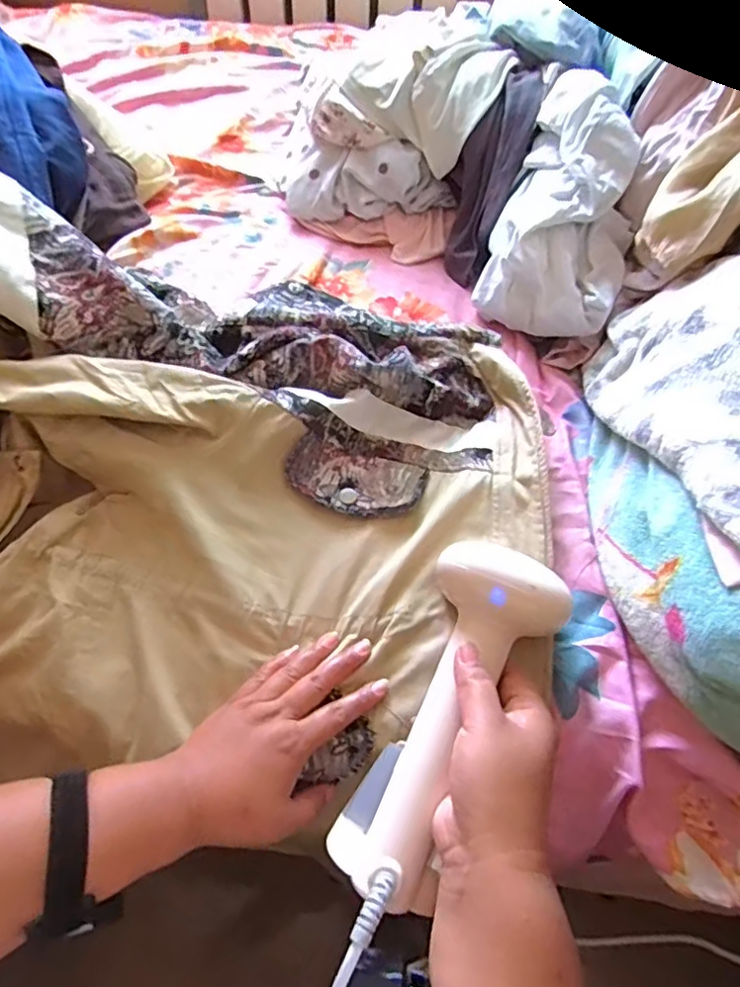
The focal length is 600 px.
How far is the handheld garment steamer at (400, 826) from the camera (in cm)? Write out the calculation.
Opposite edges: (524, 554), (355, 888)
True size ≈ 23.9 cm
Size in the image = √((524 - 355)² + (888 - 554)²) = 374 px
Distance = focal length × true size / size in the image = 600 × 23.9 / 374 = 38.3 cm
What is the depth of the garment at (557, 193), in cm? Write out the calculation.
Opposite edges: (601, 73), (515, 331)
True size ≈ 30.0 cm
Size in the image = √((601 - 515)² + (331 - 73)²) = 272 px
Distance = focal length × true size / size in the image = 600 × 30.0 / 272 = 66.2 cm
